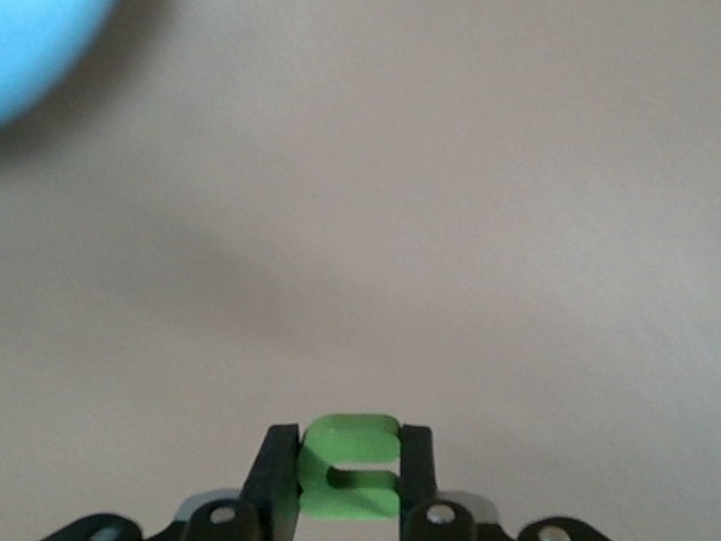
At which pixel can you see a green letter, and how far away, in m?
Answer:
[350, 478], 0.152 m
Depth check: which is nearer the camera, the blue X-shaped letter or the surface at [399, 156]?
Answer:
not in frame
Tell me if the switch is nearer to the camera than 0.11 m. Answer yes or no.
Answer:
not in the image
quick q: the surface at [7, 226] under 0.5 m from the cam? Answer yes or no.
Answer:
yes
